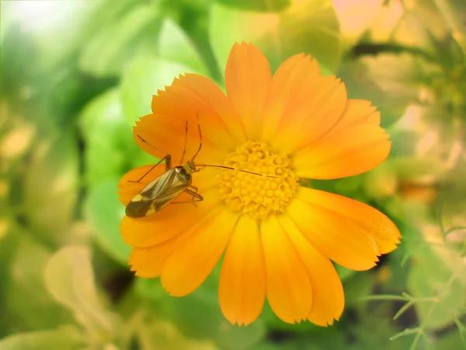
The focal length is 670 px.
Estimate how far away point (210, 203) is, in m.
0.074
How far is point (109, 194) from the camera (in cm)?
7.9
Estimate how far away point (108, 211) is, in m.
0.079
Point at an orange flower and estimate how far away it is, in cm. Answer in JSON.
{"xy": [259, 206], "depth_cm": 7.2}
